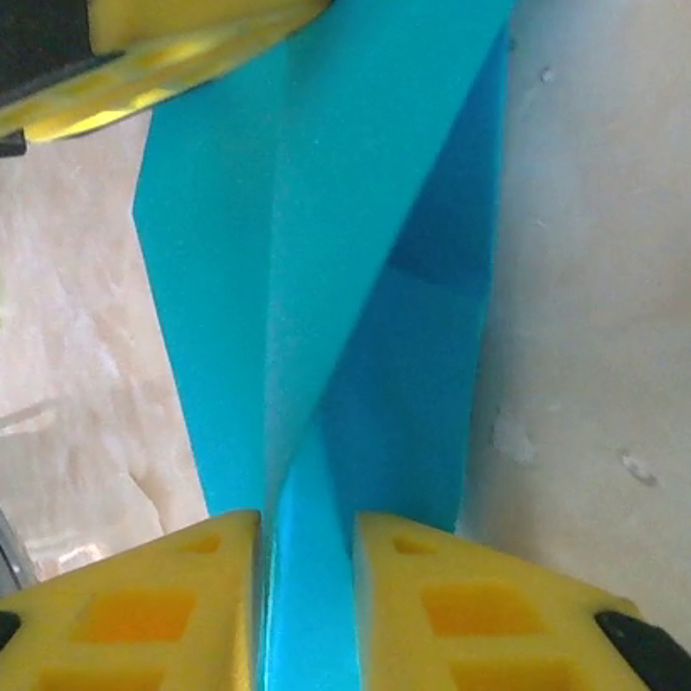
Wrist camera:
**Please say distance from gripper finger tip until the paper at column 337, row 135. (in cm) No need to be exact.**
Approx. 6 centimeters

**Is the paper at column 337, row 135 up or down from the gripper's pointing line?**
Up

